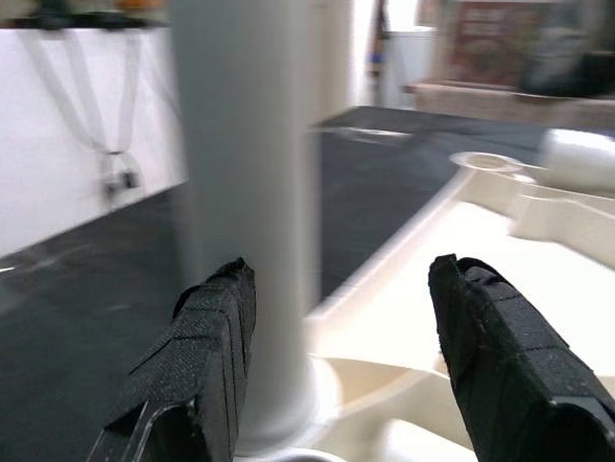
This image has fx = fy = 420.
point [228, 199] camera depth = 10.5 cm
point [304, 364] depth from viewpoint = 13.0 cm
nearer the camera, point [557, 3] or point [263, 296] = Point [263, 296]
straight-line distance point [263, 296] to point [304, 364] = 3.1 cm
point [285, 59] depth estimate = 10.0 cm
